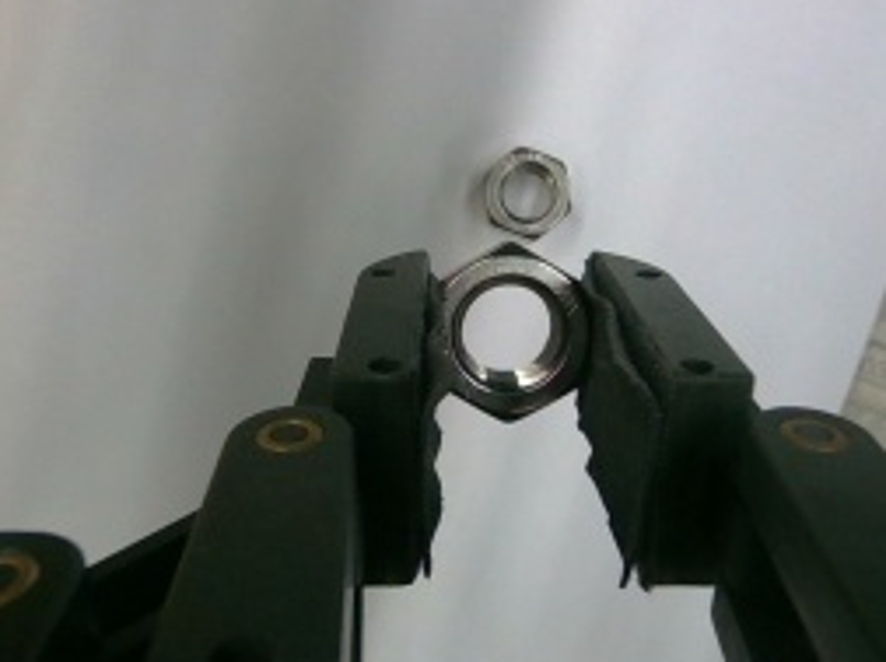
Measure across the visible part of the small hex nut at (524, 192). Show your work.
Physical size ≈ 2.1 cm
Edge pixels: (485, 192), (569, 192)
Apparent size = 569 − 485 = 84 px
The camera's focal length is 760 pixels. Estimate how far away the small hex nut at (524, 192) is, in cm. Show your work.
Depth = focal length × physical size / apparent size = 760 × 2.1 / 84 = 19.0 cm
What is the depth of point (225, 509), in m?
0.07
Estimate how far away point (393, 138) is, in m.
0.20
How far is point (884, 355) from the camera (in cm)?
24.4
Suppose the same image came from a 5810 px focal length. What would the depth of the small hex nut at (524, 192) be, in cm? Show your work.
Depth = focal length × physical size / apparent size = 5810 × 2.1 / 84 = 145.2 cm
